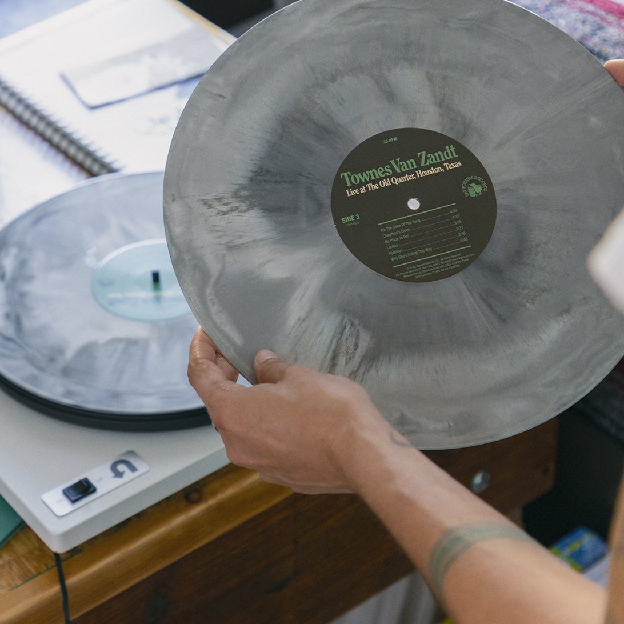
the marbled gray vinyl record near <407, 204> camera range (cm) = 91.1
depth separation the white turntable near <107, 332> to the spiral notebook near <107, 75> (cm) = 32.5
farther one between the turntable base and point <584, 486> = point <584, 486>
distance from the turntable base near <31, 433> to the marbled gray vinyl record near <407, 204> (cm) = 30.1
